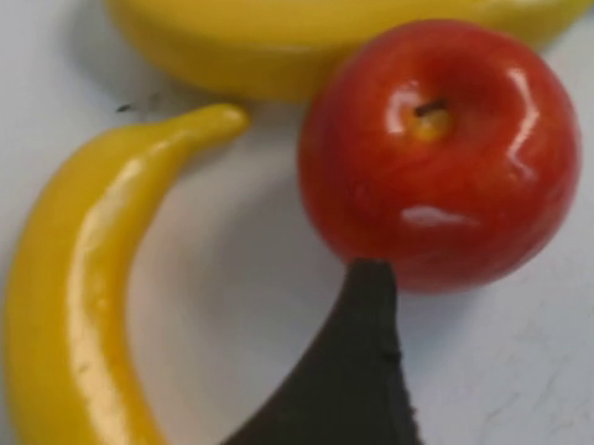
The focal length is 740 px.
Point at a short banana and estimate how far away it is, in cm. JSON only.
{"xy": [249, 42], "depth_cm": 24.4}
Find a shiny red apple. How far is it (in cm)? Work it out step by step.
Position in the image: (438, 160)
Opposite edges: (318, 96), (564, 214)
Apparent size = √((564 − 318)² + (214 − 96)²) = 273 px
Physical size ≈ 7.3 cm
Depth = focal length × physical size / apparent size = 740 × 7.3 / 273 = 19.8 cm
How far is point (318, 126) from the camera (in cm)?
20.2
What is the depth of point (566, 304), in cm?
23.8
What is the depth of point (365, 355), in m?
0.080
